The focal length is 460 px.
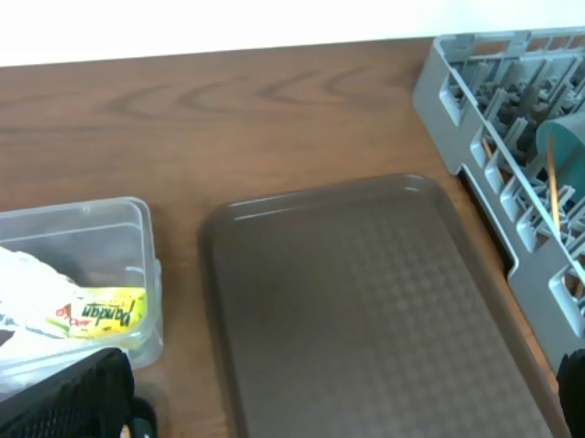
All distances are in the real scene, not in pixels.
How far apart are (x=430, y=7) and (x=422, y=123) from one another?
0.729 feet

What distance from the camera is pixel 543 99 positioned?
0.654m

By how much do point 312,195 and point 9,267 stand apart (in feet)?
0.988

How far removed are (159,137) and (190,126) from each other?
0.135 feet

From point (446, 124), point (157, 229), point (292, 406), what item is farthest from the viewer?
point (446, 124)

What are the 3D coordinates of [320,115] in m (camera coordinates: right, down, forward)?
(0.041, -0.145, 0.630)

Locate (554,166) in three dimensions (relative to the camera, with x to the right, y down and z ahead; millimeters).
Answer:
(306, -61, 493)

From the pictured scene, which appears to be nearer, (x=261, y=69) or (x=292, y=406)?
(x=292, y=406)

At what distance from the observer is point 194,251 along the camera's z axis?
50.3cm

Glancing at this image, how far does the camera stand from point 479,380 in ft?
1.413

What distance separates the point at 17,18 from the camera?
23.86 inches

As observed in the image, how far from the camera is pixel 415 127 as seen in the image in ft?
2.051

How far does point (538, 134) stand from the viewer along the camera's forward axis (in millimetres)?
507

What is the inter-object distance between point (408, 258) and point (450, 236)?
0.064m

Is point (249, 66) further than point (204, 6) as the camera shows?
Yes

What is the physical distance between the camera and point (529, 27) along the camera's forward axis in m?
0.778

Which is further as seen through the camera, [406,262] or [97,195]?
[97,195]

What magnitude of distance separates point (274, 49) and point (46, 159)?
0.349 m

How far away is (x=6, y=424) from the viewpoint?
0.223 feet

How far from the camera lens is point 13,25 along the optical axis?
0.614 m

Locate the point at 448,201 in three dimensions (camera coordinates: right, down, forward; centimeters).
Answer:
(19.5, -2.2, 54.6)

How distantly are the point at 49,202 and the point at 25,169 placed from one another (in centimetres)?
6.0

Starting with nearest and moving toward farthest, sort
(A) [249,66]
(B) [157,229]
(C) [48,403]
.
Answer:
(C) [48,403], (B) [157,229], (A) [249,66]
